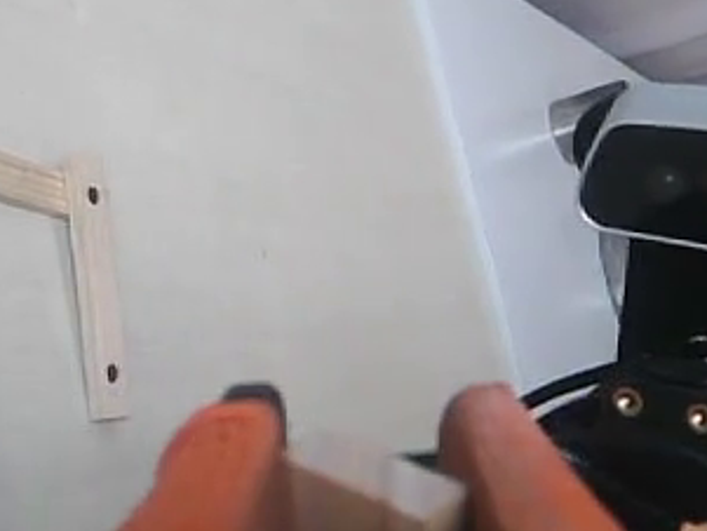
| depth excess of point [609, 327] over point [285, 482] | 109.7 cm. |
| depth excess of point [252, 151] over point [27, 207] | 18.5 cm. |
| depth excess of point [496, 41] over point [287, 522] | 105.0 cm. |
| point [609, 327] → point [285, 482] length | 113.0 cm. |
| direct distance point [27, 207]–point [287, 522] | 40.5 cm. |
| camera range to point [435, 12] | 99.6 cm. |
